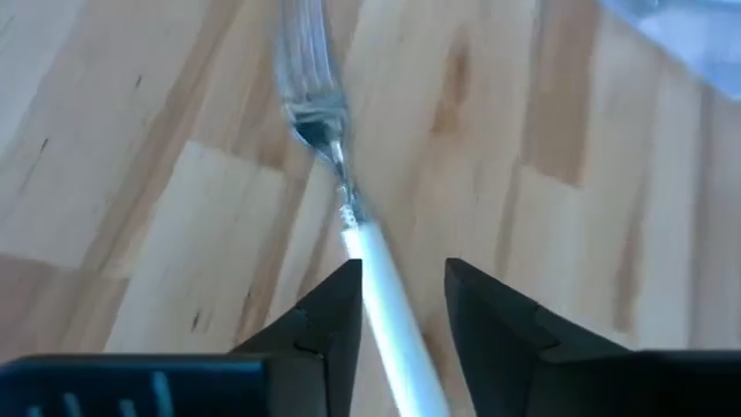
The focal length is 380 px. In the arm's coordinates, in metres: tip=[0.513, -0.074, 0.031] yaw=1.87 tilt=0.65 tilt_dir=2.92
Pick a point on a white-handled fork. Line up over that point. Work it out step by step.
White-handled fork: at (373, 276)
Where the gripper would land: (370, 280)
Gap right in the image ≈ 0.002 m
Gap up in the image ≈ 0.002 m
Image right, in the arm's axes = (cos(yaw), sin(yaw)) = (cos(1.87), sin(1.87)) = (-0.295, 0.956)
Image up, in the arm's axes = (-sin(yaw), cos(yaw)) = (-0.956, -0.295)
Move = gap right × image right + gap up × image up = 0.002 × (-0.295, 0.956) + 0.002 × (-0.956, -0.295) = (-0.003, 0.001) m
Goal = tip + move = (0.513, -0.074) + (-0.003, 0.001) = (0.510, -0.073) m
Length of the move = √((-0.003)² + 0.001²) = 0.003 m
Lined up before the move (within 0.02 m)? 0.003 < 0.02, so yes
